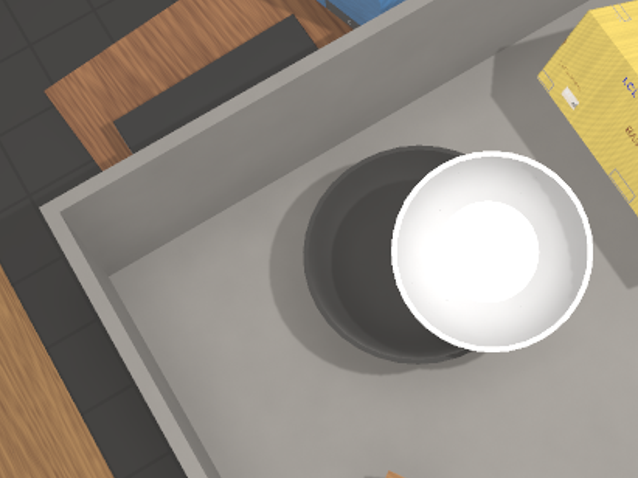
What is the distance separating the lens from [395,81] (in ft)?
2.91

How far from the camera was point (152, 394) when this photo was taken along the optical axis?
0.76 meters

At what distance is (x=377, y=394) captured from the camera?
0.86 metres

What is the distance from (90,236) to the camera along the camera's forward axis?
33.27 inches

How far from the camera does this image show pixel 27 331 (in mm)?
1879

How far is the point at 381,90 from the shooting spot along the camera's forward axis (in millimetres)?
887
